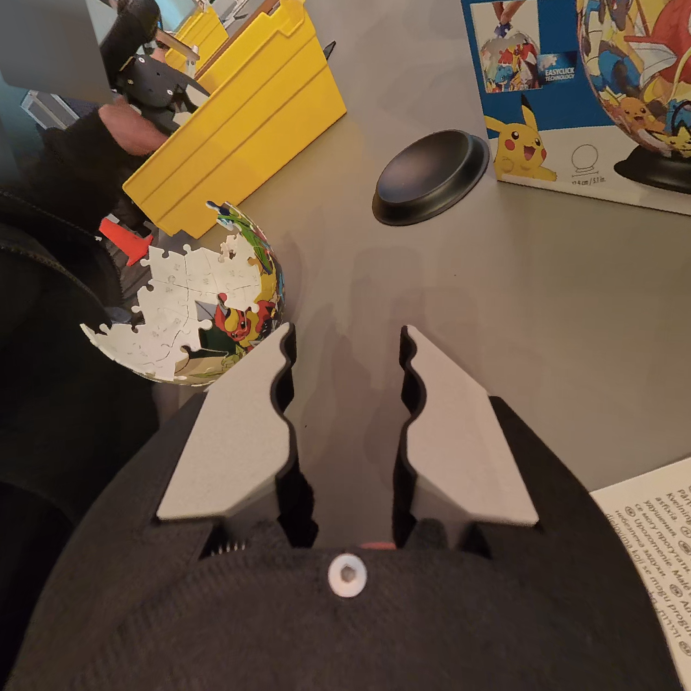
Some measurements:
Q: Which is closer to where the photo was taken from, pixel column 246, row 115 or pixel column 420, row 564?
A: Closer: pixel column 420, row 564
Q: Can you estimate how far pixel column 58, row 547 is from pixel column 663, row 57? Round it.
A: 38 centimetres
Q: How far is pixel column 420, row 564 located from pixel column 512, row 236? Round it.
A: Around 19 centimetres, point to point.
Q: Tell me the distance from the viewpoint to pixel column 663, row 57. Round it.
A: It's 11 centimetres away.
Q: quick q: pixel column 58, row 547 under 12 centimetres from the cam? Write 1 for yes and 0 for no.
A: 0
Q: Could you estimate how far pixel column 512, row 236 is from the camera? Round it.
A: The depth is 19 centimetres.
